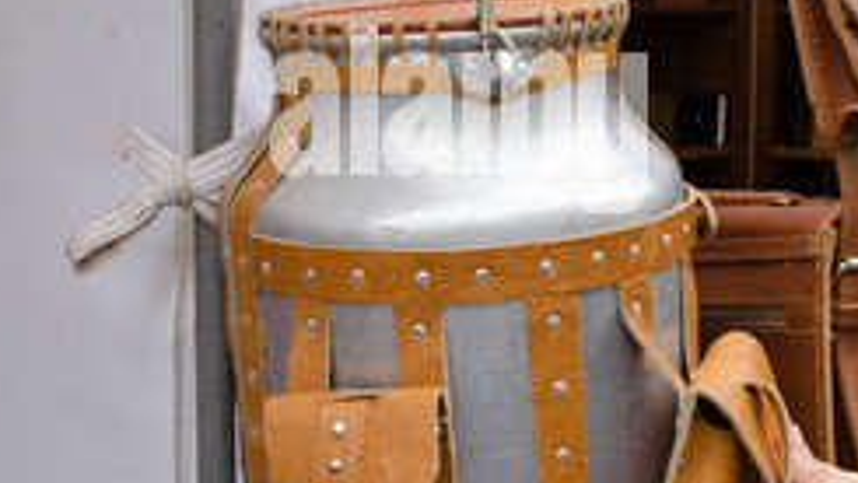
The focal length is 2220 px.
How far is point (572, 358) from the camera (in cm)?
106.9
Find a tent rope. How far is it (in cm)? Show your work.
Location: (159, 194)
Edges: (68, 257), (260, 131)
Size in the image = √((260 - 68)² + (257 - 131)²) = 230 px
Real size ≈ 12.6 cm
Depth = focal length · real size / size in the image = 2220 · 12.6 / 230 = 121.6 cm
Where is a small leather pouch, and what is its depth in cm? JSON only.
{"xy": [723, 453], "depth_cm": 110.2}
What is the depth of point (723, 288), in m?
1.288
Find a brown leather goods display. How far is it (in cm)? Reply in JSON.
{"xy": [803, 250], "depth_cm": 126.8}
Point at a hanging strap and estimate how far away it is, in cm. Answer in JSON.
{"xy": [828, 15], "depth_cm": 127.6}
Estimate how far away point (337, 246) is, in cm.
106.3
